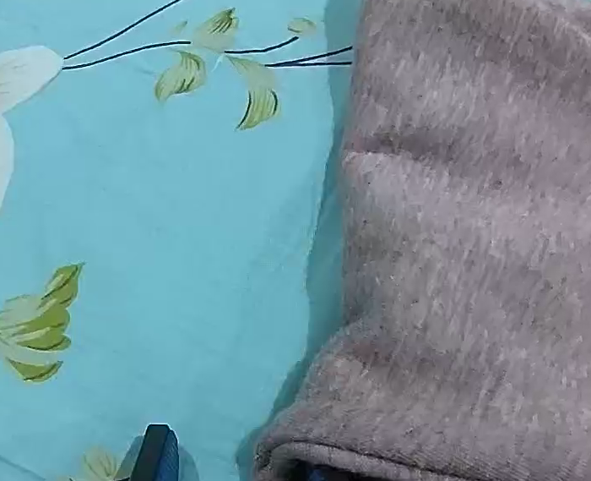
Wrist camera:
Which is the more distant of the point at (x=472, y=225) and the point at (x=453, y=401)?
A) the point at (x=453, y=401)
B) the point at (x=472, y=225)
-> B
Looking at this photo, what's the depth of the point at (x=566, y=212)?
A) 22.0 centimetres
B) 13.1 centimetres
-> B
checking depth order, the point at (x=257, y=204) or the point at (x=235, y=372) nearer the camera?
A) the point at (x=257, y=204)
B) the point at (x=235, y=372)
-> B
